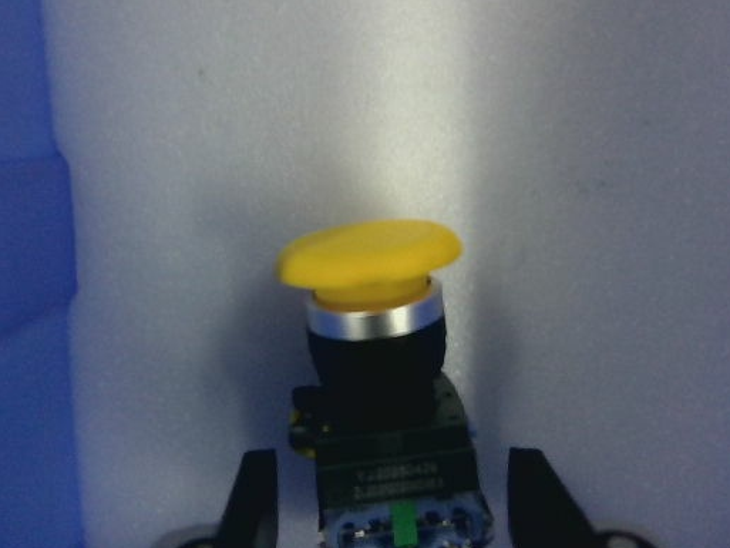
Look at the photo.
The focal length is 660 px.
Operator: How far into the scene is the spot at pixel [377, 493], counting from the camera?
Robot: Estimated at 138 millimetres.
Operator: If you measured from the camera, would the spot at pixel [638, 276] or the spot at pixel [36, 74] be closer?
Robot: Closer: the spot at pixel [36, 74]
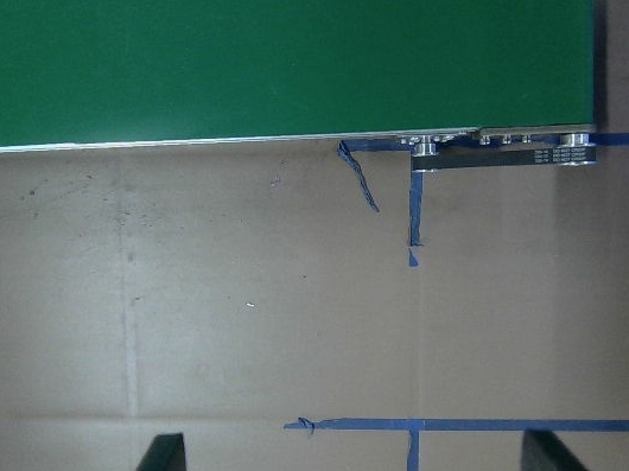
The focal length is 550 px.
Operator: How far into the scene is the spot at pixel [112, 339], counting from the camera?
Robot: Estimated at 483 millimetres.
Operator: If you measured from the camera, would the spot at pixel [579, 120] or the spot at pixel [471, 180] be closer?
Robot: Closer: the spot at pixel [579, 120]
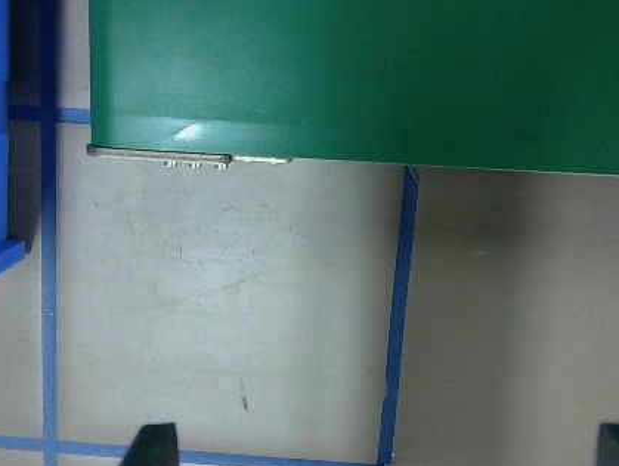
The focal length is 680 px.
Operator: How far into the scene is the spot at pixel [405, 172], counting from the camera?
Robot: Estimated at 447 millimetres.
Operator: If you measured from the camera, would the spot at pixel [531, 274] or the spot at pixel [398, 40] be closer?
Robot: Closer: the spot at pixel [398, 40]
